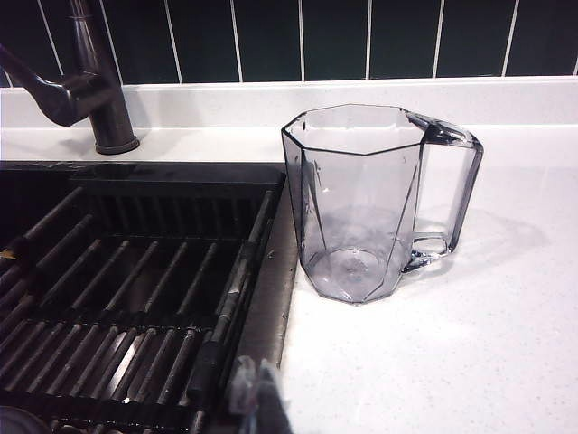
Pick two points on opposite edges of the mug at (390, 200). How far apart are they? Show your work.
Actual size: about 10.3 cm
Opposite edges: (377, 106), (401, 275)
Size in the image = sqrt((401 - 377)^2 + (275 - 106)^2) = 171 px
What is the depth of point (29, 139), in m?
0.532
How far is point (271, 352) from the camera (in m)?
0.216
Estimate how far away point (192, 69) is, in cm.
51.1
